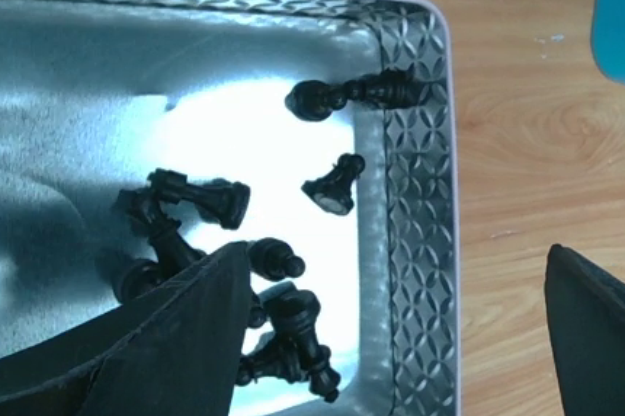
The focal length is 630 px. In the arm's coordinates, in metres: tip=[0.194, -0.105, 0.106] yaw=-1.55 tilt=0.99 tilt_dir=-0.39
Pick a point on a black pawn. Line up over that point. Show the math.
Black pawn: pixel (329, 191)
Going straight down, the gripper lands at: (257, 220)
Error right in the picture ≈ 0.025 m
Error up in the picture ≈ 0.010 m
Picture right, in the arm's axes = (cos(yaw), sin(yaw)) = (cos(-1.55), sin(-1.55)) = (0.021, -1.000)
Picture up, in the arm's axes = (-sin(yaw), cos(yaw)) = (1.000, 0.021)
Move = error right · picture right + error up · picture up = 0.025 · (0.021, -1.000) + 0.010 · (1.000, 0.021) = (0.011, -0.025) m
New position = tip + move = (0.194, -0.105) + (0.011, -0.025) = (0.205, -0.130) m
Distance to move = √(0.011² + (-0.025)²) = 0.027 m
Lined up to begin with (within 0.02 m)? 0.027 ≥ 0.02, so no
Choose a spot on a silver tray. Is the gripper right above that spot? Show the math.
Silver tray: pixel (12, 79)
Going straight down, the gripper lands at: (257, 220)
Error right in the picture ≈ -0.078 m
Error up in the picture ≈ 0.046 m
Picture right, in the arm's axes = (cos(yaw), sin(yaw)) = (cos(-1.55), sin(-1.55)) = (0.021, -1.000)
Picture up, in the arm's axes = (-sin(yaw), cos(yaw)) = (1.000, 0.021)
Move = error right · picture right + error up · picture up = -0.078 · (0.021, -1.000) + 0.046 · (1.000, 0.021) = (0.044, 0.079) m
New position = tip + move = (0.194, -0.105) + (0.044, 0.079) = (0.238, -0.026) m
Distance to move = √(0.044² + 0.079²) = 0.090 m
Lined up (within 0.02 m)? 0.090 ≥ 0.02, so no
